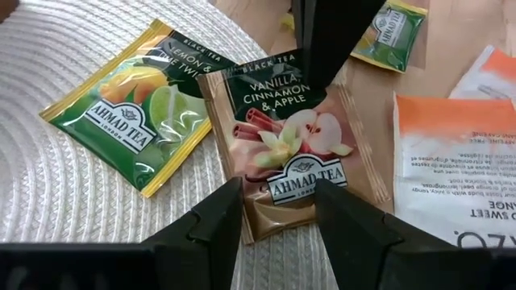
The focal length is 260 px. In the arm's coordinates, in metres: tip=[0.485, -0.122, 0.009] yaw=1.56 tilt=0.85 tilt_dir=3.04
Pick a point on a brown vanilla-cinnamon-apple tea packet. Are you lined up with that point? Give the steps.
Brown vanilla-cinnamon-apple tea packet: pixel (291, 153)
Spot straight below the gripper: (283, 192)
Offset right in the picture ≈ 0.003 m
Offset up in the picture ≈ 0.014 m
Picture right, in the arm's axes = (cos(yaw), sin(yaw)) = (cos(1.56), sin(1.56)) = (0.011, 1.000)
Picture up, in the arm's axes = (-sin(yaw), cos(yaw)) = (-1.000, 0.011)
Move = offset right · picture right + offset up · picture up = 0.003 · (0.011, 1.000) + 0.014 · (-1.000, 0.011) = (-0.014, 0.003) m
New position = tip + move = (0.485, -0.122) + (-0.014, 0.003) = (0.471, -0.119) m
Length of the move = √((-0.014)² + 0.003²) = 0.014 m
Lined up (within 0.02 m)? 0.014 < 0.02, so yes
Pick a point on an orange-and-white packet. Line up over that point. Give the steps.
Orange-and-white packet: pixel (451, 161)
Spot straight below the gripper: (283, 192)
Offset right in the picture ≈ 0.074 m
Offset up in the picture ≈ 0.014 m
Picture right, in the arm's axes = (cos(yaw), sin(yaw)) = (cos(1.56), sin(1.56)) = (0.011, 1.000)
Picture up, in the arm's axes = (-sin(yaw), cos(yaw)) = (-1.000, 0.011)
Move = offset right · picture right + offset up · picture up = 0.074 · (0.011, 1.000) + 0.014 · (-1.000, 0.011) = (-0.013, 0.074) m
New position = tip + move = (0.485, -0.122) + (-0.013, 0.074) = (0.472, -0.048) m
Length of the move = √((-0.013)² + 0.074²) = 0.075 m
Lined up already (within 0.02 m)? 0.075 ≥ 0.02, so no
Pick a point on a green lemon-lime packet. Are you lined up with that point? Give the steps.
Green lemon-lime packet: pixel (138, 105)
Spot straight below the gripper: (283, 192)
Offset right in the picture ≈ -0.065 m
Offset up in the picture ≈ 0.038 m
Picture right, in the arm's axes = (cos(yaw), sin(yaw)) = (cos(1.56), sin(1.56)) = (0.011, 1.000)
Picture up, in the arm's axes = (-sin(yaw), cos(yaw)) = (-1.000, 0.011)
Move = offset right · picture right + offset up · picture up = -0.065 · (0.011, 1.000) + 0.038 · (-1.000, 0.011) = (-0.039, -0.065) m
New position = tip + move = (0.485, -0.122) + (-0.039, -0.065) = (0.446, -0.187) m
Length of the move = √((-0.039)² + (-0.065)²) = 0.076 m
Lined up (within 0.02 m)? 0.076 ≥ 0.02, so no
